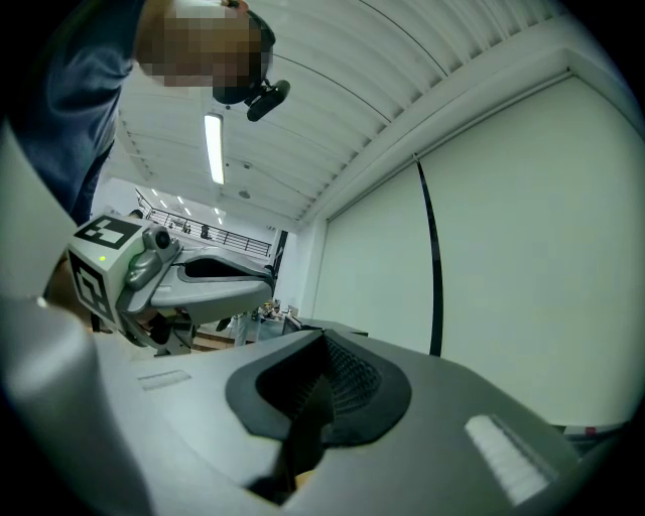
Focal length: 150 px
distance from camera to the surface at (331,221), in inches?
96.5 in
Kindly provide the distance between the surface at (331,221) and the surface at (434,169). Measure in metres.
1.668 m
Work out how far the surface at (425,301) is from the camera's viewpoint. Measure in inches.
34.0 in
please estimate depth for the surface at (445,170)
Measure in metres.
0.907 m
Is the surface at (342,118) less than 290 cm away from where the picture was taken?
Yes
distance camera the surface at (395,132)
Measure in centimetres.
113.5 cm
